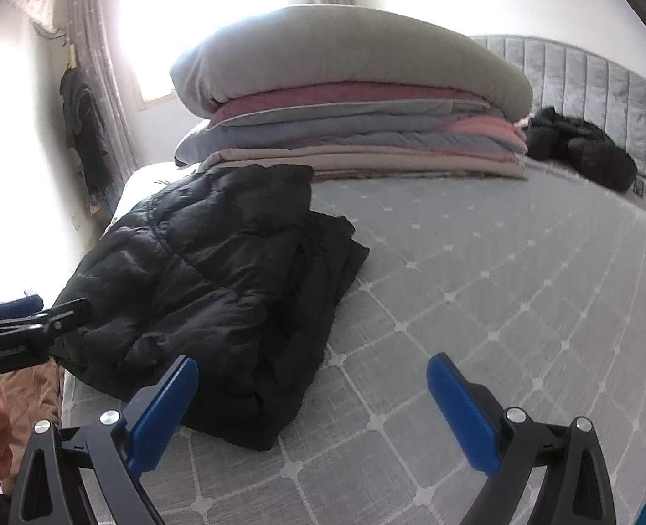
Find the real distance, not the image one, between the jacket at pixel (218, 288) and point (284, 476).
15.0 cm
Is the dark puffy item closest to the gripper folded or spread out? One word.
Folded
Is the distance from the camera to point (420, 496) smaller than the distance from the camera to point (284, 476)? Return a boolean.
true
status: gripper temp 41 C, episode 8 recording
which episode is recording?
Episode 8
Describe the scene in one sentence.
Gripper jaws with blue pads are over a grey patterned bed holding a black puffy garment, a stack of bedding and another dark item near the headboard.
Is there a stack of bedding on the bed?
Yes, towards the back.
If you measured from the camera, would point (492, 375) or point (369, 492) be closer?
point (369, 492)
